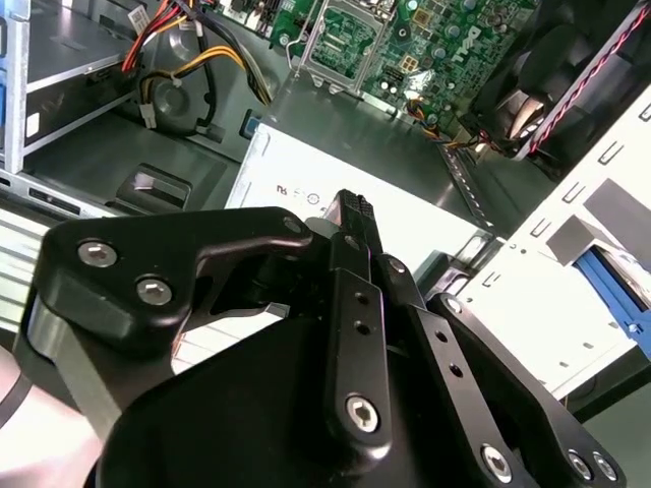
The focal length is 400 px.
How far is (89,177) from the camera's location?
0.245 m

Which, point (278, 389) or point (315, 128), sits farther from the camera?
point (315, 128)

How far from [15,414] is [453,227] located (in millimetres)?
430

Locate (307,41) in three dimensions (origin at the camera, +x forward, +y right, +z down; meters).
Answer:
(0.288, -0.012, -0.145)

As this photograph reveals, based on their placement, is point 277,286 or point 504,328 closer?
point 277,286

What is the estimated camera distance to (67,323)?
2.69 inches

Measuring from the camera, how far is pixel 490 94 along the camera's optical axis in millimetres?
253

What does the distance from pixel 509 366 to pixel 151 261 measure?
0.281 ft

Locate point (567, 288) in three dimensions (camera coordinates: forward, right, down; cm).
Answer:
(43.6, 26.6, 5.0)

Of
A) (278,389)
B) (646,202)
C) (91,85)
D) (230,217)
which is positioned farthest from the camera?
(646,202)

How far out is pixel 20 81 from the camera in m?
0.184

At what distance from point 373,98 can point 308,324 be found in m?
0.265

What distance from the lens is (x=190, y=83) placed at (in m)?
0.328

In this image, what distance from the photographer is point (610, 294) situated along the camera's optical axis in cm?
32.2

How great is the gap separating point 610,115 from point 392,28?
16.9 centimetres

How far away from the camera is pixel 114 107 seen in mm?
327

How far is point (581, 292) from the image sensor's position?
1.440 ft

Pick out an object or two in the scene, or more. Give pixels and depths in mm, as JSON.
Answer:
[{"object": "box", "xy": [427, 219], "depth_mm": 217}]
